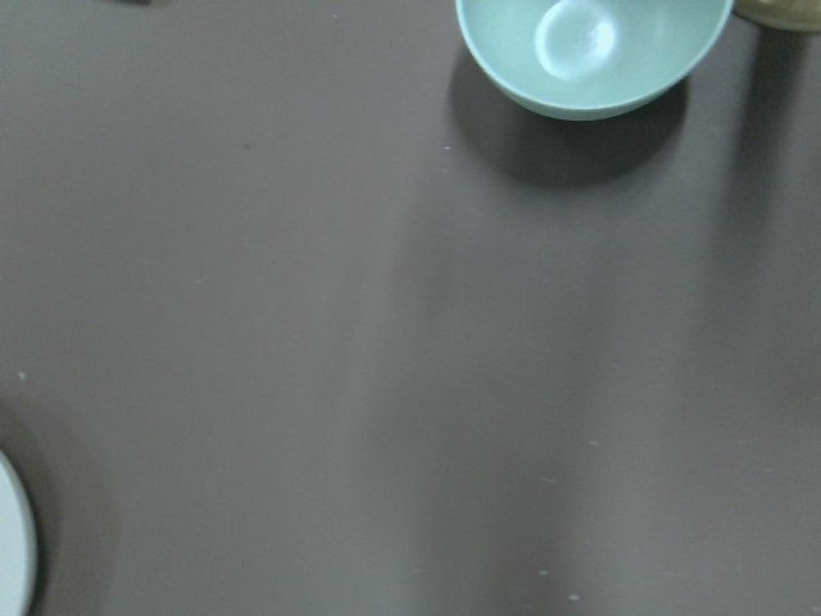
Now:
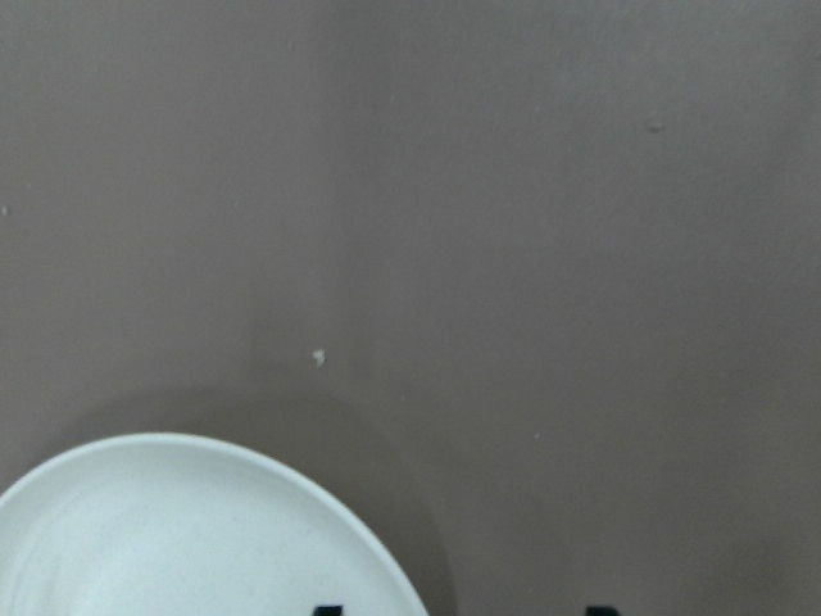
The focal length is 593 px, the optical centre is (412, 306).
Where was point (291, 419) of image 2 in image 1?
[3, 406]
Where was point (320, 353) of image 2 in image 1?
[23, 374]
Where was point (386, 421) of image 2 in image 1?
[46, 415]
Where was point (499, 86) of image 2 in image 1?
[131, 248]
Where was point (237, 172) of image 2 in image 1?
[3, 267]
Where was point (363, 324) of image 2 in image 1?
[45, 360]
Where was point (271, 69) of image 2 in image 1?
[29, 216]
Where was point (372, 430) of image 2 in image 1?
[39, 418]
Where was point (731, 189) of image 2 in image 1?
[220, 322]
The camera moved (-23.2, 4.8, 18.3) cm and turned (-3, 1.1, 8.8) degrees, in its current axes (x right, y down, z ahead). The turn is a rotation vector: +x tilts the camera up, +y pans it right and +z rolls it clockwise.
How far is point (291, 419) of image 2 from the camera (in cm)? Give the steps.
Match in image 1: (3, 406)
Lens distortion: small
Without the rotation = (3, 406) rotated by (3, -1.1, -8.8) degrees = (8, 438)
Shift in x = 8 - 291 = -283 px
Pixels from centre = 8 - 412 = -404 px
Depth = (focal length · move right - pixels from centre · move ahead) / shift = (593 · (-23.2) - (-404) · 18.3) / (-283) = (-13757.6 - (-7393.2)) / (-283) = -6364.4 / (-283) = 22.5 cm
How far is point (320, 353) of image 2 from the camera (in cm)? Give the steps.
Match in image 1: (23, 374)
Lens distortion: small
Without the rotation = (23, 374) rotated by (3, -1.1, -8.8) degrees = (22, 403)
Shift in x = 22 - 320 = -298 px
Pixels from centre = 22 - 412 = -390 px
Depth = (focal length · move right - pixels from centre · move ahead) / shift = (593 · (-23.2) - (-390) · 18.3) / (-298) = (-13757.6 - (-7137)) / (-298) = -6620.6 / (-298) = 22.2 cm
